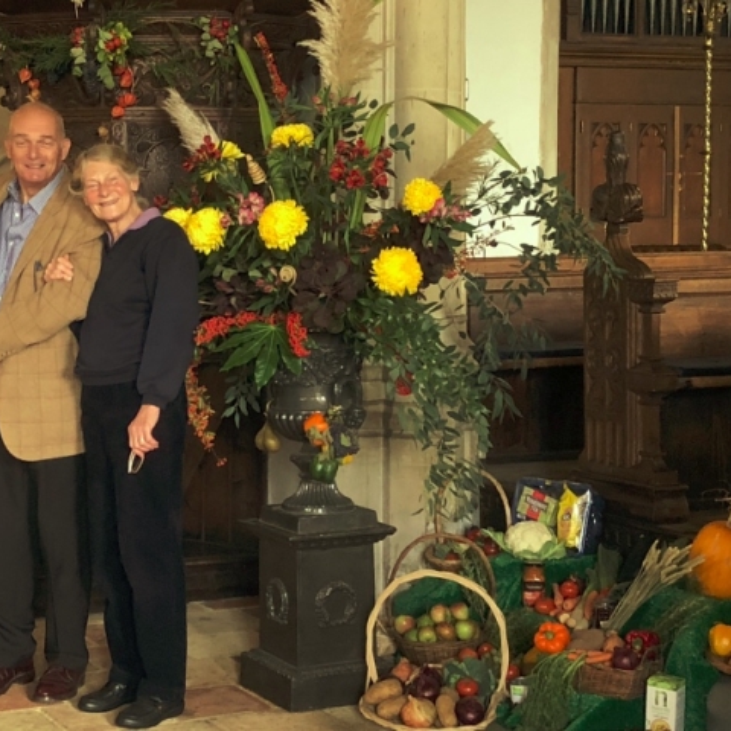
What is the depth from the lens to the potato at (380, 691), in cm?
481.6
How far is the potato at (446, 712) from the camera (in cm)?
466.4
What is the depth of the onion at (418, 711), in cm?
465.2
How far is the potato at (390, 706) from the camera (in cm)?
472.3
